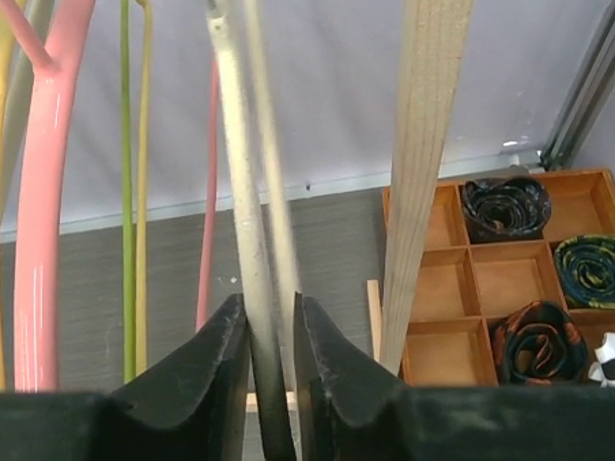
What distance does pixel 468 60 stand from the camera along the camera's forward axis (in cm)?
58.8

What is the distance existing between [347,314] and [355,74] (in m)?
0.276

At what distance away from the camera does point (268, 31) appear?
1.707ft

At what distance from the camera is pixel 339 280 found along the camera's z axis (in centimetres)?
66.5

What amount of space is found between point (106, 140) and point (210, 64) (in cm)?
17.2

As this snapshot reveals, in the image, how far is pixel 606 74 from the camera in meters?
0.597

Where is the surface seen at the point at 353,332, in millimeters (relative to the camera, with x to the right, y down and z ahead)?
(53, 120, 631)

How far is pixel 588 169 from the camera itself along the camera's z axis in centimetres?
65.3

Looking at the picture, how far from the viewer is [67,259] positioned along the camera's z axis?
28.41 inches

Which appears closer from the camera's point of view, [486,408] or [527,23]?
[486,408]

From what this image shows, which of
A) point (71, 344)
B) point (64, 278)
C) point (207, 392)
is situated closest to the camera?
point (207, 392)

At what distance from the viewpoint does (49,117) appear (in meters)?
0.135

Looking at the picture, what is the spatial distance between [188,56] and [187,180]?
209 millimetres

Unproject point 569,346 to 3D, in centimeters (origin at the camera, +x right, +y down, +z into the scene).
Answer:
(25.9, 11.5, 53.8)

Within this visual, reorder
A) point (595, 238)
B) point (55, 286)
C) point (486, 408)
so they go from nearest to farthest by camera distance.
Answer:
point (486, 408) < point (55, 286) < point (595, 238)

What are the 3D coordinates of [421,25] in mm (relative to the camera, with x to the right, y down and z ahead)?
(26, -47, 124)

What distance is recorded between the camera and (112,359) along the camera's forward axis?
644 mm

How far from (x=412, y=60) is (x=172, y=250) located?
2.027 feet

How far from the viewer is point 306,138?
2.173 feet

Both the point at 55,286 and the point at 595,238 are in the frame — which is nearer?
the point at 55,286

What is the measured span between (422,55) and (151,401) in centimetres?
10.1

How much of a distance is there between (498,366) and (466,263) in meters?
0.134

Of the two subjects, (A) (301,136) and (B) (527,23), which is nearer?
(B) (527,23)
